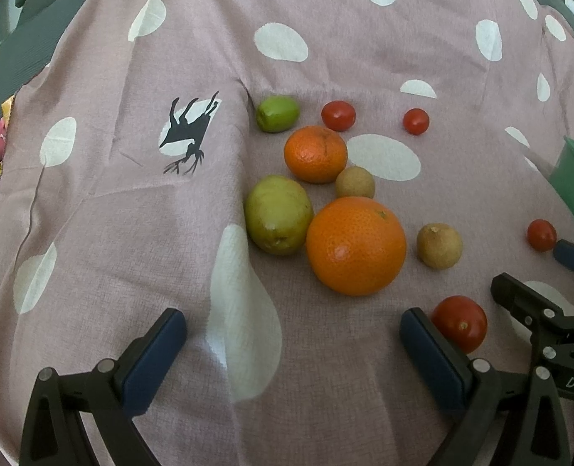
**In terms of distance to the camera, which is greater: the spot at (336,411) or the lime-green fruit located at (277,113)?**
lime-green fruit located at (277,113)

**Along the viewing direction, how far away is the green pear-like fruit located at (277,215), in cm? A rough figure will do.**
11

**Depth of the big orange located at (355,246) from the viewer, in cm? A rough figure will do.**
9

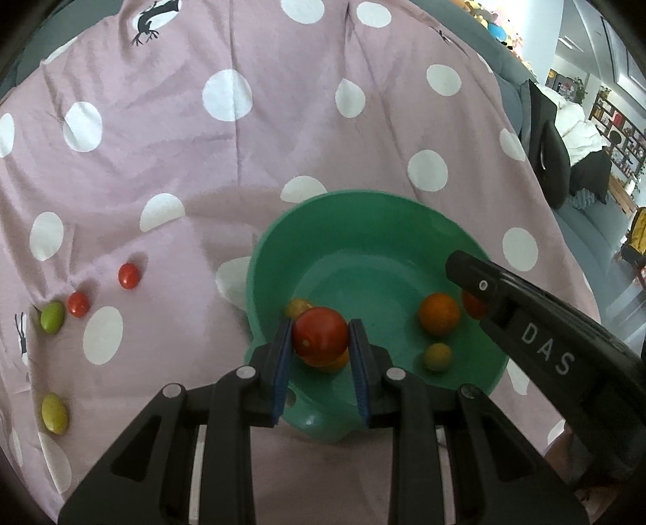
**In terms of distance to the camera, which is greater: the round red tomato located at (320,335) or the small yellow-green fruit located at (437,357)?**
small yellow-green fruit

**Along the viewing direction, how far away is the orange fruit located at (438,314), in cm? A rough figure will do.**
20

**Depth of the green bowl located at (363,225) from the viewer, in cm? A rough figure will do.**
24

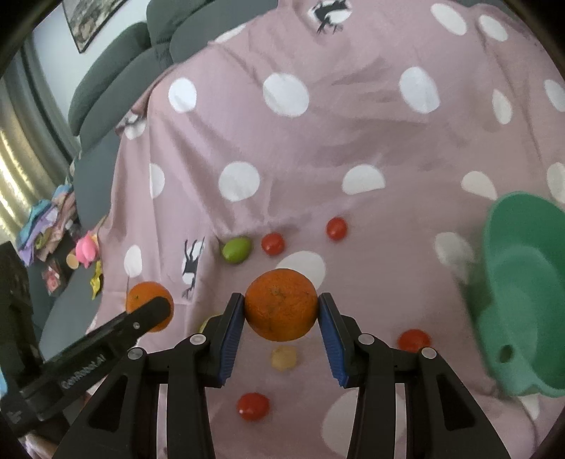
**In terms of distance to the camera, which is greater: the spot at (318,275) or the spot at (304,223)?**
spot at (304,223)

**Along the viewing direction, how far away is the spot at (277,262), in cm? A rough figure will do.**
29

**Depth of the spot at (333,267) from the viewer, in cm? A rough figure will do.**
25

